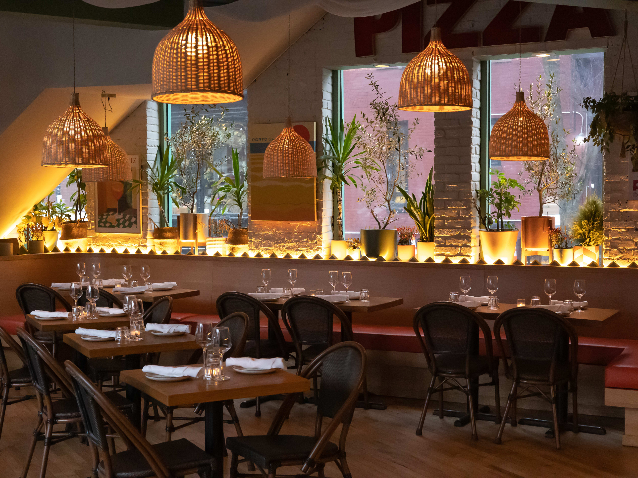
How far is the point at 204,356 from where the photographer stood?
3.07 metres

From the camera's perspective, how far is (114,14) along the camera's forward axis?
5848mm

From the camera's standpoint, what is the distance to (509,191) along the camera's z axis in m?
6.64

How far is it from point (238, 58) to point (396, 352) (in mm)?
3322

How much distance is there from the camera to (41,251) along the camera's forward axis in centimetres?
797

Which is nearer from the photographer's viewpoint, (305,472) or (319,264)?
(305,472)

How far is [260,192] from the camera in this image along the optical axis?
734cm

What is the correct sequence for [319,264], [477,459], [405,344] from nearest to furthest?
[477,459] → [405,344] → [319,264]

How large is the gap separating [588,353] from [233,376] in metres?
3.22

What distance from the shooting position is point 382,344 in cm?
588

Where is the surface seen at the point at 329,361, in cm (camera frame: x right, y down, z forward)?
(5, 57, 327)

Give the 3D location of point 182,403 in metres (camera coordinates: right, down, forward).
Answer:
(-0.54, 0.65, 2.78)

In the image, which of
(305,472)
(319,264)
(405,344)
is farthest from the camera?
(319,264)

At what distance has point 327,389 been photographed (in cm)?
324

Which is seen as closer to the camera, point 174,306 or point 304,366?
point 304,366

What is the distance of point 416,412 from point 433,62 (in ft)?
8.98

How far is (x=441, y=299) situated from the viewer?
20.7 ft

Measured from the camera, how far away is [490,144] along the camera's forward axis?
5148 mm

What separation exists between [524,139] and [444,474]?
94.8 inches

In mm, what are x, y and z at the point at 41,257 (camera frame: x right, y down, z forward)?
(-3087, 210, 7816)

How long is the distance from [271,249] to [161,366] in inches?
170

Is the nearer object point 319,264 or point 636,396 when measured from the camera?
point 636,396

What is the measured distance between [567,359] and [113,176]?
4.52m
